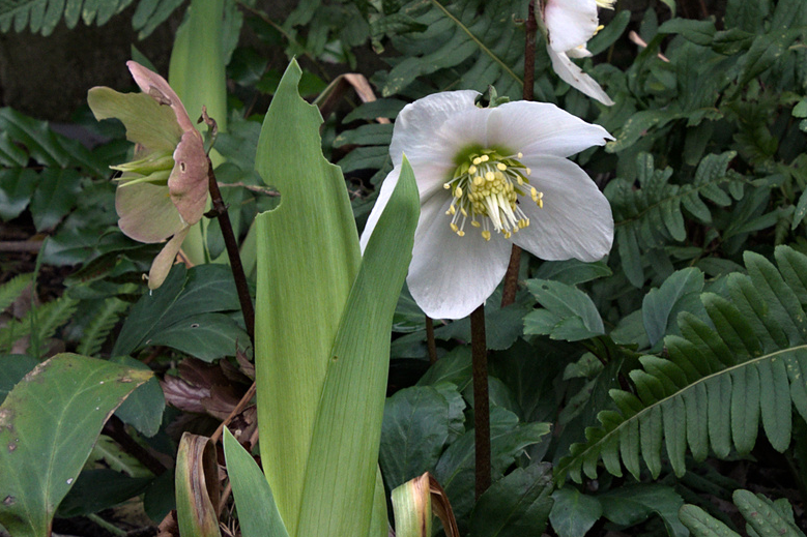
Prompt: Let me check the distance from the white hellebore flower seen at (493,194) to the strap-shaped green leaf seen at (354,422). No need to be exact.
Response: About 9 centimetres apart.

Prompt: how wide the white hellebore flower seen at (493,194) is? No need to be exact.
Response: I'd estimate 9 centimetres.

Prompt: How far off is the strap-shaped green leaf seen at (354,422) from whoever took this picture? No need to be exact.
Response: Its depth is about 40 centimetres.

Prompt: I want to know how far the white hellebore flower seen at (493,194) is from the camera. No need to be exact.
Response: Maybe 42 centimetres.

